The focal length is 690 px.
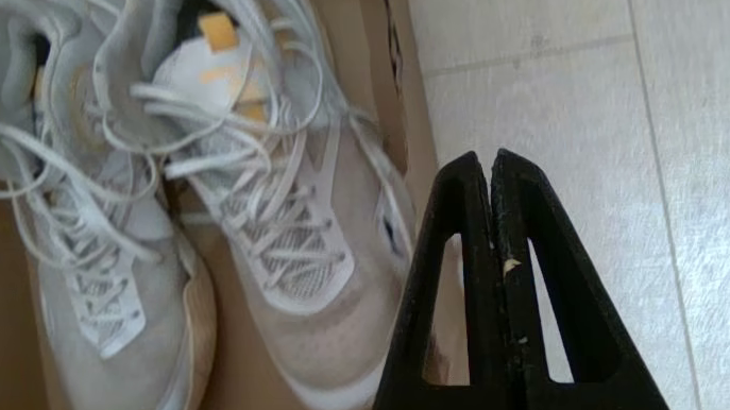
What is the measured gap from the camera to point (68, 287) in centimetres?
44.0

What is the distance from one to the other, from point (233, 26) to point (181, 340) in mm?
195

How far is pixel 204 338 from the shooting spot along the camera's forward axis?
0.446 metres

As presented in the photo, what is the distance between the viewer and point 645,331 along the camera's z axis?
0.429 metres

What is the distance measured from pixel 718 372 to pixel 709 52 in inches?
8.18

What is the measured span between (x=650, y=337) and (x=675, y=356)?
0.064 feet

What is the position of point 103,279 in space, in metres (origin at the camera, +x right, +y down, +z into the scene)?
(-0.157, 0.045, 0.431)

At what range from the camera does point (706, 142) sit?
42.4 centimetres

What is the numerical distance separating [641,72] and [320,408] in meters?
0.296

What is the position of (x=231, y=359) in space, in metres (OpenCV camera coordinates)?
(-0.090, 0.105, 0.477)

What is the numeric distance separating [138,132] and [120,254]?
0.089m

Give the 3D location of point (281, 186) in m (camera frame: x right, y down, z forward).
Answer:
(-0.045, -0.010, 0.382)

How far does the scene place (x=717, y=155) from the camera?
42.2 centimetres

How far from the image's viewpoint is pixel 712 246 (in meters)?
0.422

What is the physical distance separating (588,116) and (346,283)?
0.642ft

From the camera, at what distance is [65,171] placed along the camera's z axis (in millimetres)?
397

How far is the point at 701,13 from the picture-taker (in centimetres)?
42.6

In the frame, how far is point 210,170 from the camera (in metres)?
0.389
